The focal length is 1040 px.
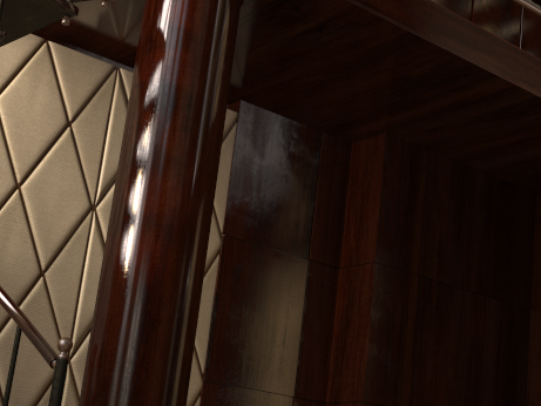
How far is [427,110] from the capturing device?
14.5 feet

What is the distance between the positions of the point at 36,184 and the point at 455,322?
79.2 inches

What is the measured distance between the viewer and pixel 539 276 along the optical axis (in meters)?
5.11

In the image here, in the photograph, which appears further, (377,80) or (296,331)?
(296,331)

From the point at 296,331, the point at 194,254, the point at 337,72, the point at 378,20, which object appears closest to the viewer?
the point at 194,254

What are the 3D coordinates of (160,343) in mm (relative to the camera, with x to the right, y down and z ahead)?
(-316, 404, 3031)

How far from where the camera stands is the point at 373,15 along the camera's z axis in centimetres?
365

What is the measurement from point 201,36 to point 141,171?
0.48 m

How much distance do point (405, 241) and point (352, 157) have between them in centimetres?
48

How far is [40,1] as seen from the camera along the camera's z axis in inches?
117

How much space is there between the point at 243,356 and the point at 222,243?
475 millimetres

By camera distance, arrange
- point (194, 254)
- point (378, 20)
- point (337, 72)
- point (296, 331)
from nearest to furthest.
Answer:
point (194, 254), point (378, 20), point (337, 72), point (296, 331)

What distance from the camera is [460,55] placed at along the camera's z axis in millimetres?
3869

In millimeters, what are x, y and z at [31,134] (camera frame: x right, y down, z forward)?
(-879, -253, 3938)

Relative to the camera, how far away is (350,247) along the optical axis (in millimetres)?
4693

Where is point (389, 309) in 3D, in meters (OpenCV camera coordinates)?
(0.52, 0.47, 4.53)

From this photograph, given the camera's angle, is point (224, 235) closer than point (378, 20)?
No

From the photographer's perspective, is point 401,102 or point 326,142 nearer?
point 401,102

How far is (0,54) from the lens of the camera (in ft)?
12.9

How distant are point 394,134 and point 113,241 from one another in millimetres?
1922

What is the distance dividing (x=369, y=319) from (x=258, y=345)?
49 centimetres

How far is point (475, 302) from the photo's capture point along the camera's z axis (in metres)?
4.87

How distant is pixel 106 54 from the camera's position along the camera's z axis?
4264 mm
